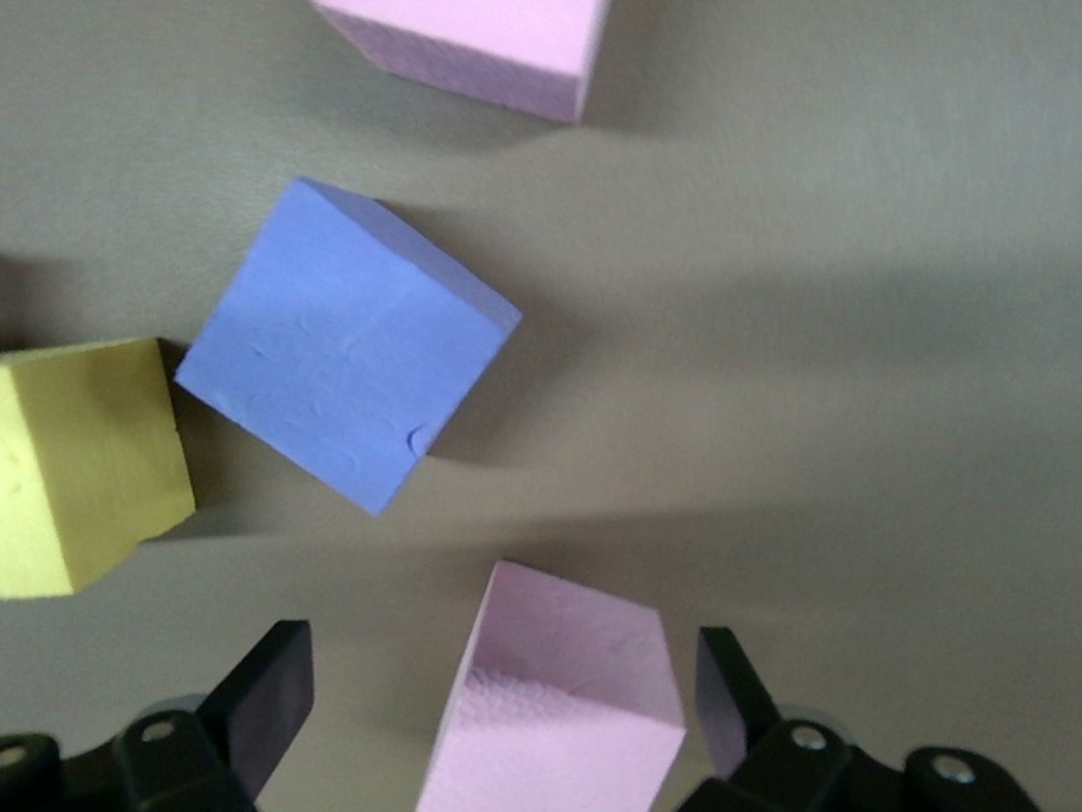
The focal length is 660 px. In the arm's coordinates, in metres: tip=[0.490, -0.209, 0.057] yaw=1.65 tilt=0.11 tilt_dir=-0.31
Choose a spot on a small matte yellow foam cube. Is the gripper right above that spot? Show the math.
Small matte yellow foam cube: pixel (95, 482)
Where the gripper would land: (519, 586)
Offset right in the image ~ -0.118 m
Offset up in the image ~ 0.040 m
Image right, in the arm's axes = (cos(yaw), sin(yaw)) = (cos(1.65), sin(1.65)) = (-0.079, 0.997)
Image up, in the arm's axes = (-sin(yaw), cos(yaw)) = (-0.997, -0.079)
Move = offset right * image right + offset up * image up = -0.118 * (-0.079, 0.997) + 0.040 * (-0.997, -0.079) = (-0.031, -0.121) m
Target = tip + move = (0.490, -0.209) + (-0.031, -0.121) = (0.459, -0.330) m
Length of the move = sqrt((-0.031)**2 + (-0.121)**2) = 0.125 m
Lined up (within 0.02 m)? 0.125 >= 0.02, so no
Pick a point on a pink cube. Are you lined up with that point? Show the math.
Pink cube: pixel (562, 718)
Where the gripper would land: (519, 586)
Offset right in the image ~ 0.014 m
Offset up in the image ~ -0.018 m
Image right, in the arm's axes = (cos(yaw), sin(yaw)) = (cos(1.65), sin(1.65)) = (-0.079, 0.997)
Image up, in the arm's axes = (-sin(yaw), cos(yaw)) = (-0.997, -0.079)
Move = offset right * image right + offset up * image up = 0.014 * (-0.079, 0.997) + (-0.018) * (-0.997, -0.079) = (0.017, 0.015) m
Target = tip + move = (0.490, -0.209) + (0.017, 0.015) = (0.507, -0.194) m
Length of the move = sqrt(0.017**2 + 0.015**2) = 0.023 m
Lined up (within 0.02 m)? 0.023 >= 0.02, so no
